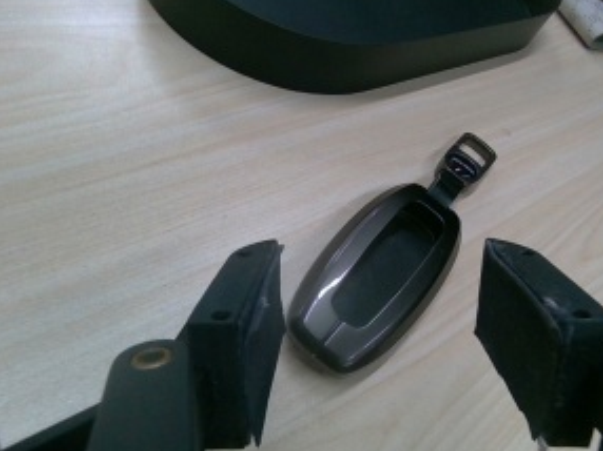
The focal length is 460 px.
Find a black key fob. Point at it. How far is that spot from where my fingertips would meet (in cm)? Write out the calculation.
Where the fingertips would meet: at (376, 277), depth ≈ 11.4 cm
Black key fob: at (372, 281), depth ≈ 16.1 cm
Ahead = object depth − fingertip depth = 16.1 − 11.4 = 4.7 cm
Right of the fingertips ≈ 0.2 cm
Down from the fingertips ≈ 0.5 cm
Straight-line distance = √(ahead² + right² + down²) = √(4.7² + 0.2² + 0.5²) = 4.7 cm
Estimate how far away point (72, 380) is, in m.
0.12
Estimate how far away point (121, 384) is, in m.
0.06
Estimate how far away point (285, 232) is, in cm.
17.3
